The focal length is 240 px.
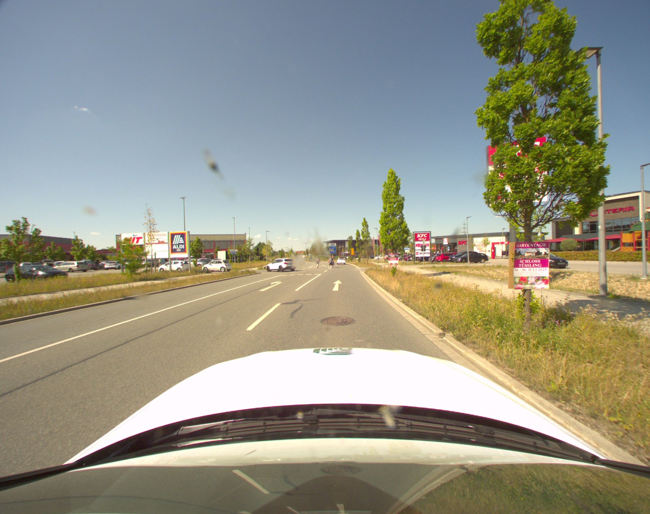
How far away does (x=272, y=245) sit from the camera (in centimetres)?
7694

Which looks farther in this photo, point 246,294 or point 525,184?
point 246,294

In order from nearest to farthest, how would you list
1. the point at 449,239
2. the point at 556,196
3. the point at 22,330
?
the point at 556,196 → the point at 22,330 → the point at 449,239

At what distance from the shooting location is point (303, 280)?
15599 millimetres

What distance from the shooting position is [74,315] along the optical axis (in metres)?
7.34

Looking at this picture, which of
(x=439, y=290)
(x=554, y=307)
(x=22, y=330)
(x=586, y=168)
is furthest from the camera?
(x=439, y=290)

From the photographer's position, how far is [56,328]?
5952 mm

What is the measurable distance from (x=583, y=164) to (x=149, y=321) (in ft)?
30.6

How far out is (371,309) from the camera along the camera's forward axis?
22.3ft

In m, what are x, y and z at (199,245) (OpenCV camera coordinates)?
(-20.53, -1.59, 38.45)

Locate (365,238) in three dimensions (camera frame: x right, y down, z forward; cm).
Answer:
(533, -247, 3579)

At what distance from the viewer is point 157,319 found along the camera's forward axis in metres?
6.30

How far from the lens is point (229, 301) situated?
342 inches

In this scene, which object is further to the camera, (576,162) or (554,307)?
(554,307)

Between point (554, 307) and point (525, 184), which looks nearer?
point (525, 184)

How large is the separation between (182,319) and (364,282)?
32.0 ft

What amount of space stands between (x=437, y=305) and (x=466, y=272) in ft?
46.4

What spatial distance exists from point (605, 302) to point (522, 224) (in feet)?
14.9

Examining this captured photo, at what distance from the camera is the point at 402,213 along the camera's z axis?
15.2 m

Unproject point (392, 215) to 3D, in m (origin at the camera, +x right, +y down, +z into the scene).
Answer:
(3.96, -2.52, 15.39)

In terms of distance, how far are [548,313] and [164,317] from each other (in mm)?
9302

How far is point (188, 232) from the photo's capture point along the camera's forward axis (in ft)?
85.7

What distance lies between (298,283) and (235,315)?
757 centimetres
